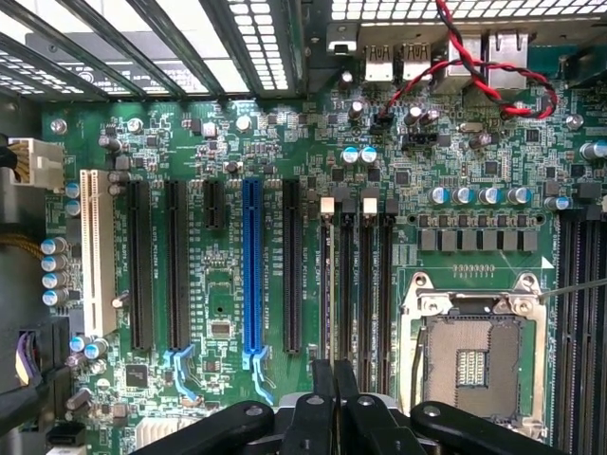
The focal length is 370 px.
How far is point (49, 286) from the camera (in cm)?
19.6
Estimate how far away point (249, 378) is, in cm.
20.4
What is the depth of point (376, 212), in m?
0.178
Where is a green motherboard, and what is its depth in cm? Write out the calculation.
Pixel: (365, 234)
Opposite edges: (69, 275), (558, 261)
Apparent size = √((558 - 69)² + (275 - 261)²) = 489 px
Actual size ≈ 26.3 cm
Depth = focal length × actual size / apparent size = 370 × 26.3 / 489 = 19.9 cm
